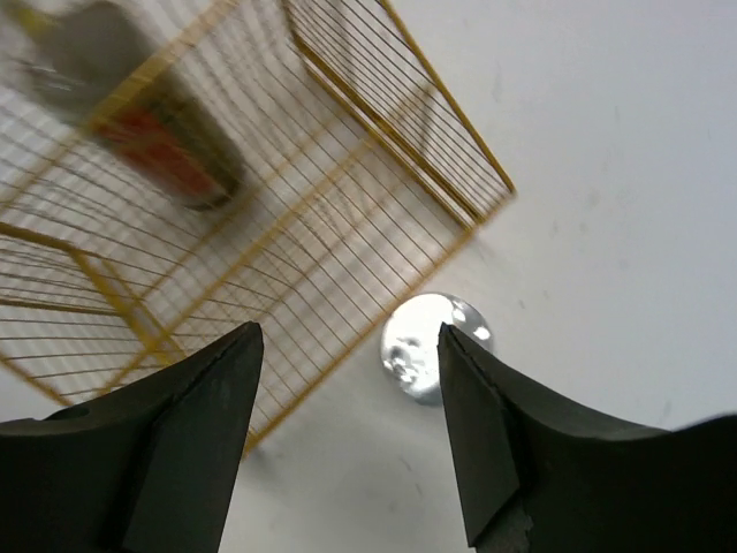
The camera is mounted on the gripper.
Query: left/right distance from the fingertips to the bottle
[A] right: 10.3 centimeters
[B] left: 10.3 centimeters
Result: B
Query: Is the separation between the basket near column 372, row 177 and the tool tip below 60 centimeters?
[A] No
[B] Yes
Result: B
Query: Need depth of the bottle from the camera.
[A] 23.8 centimeters
[B] 34.4 centimeters
[C] 16.5 centimeters
Result: A
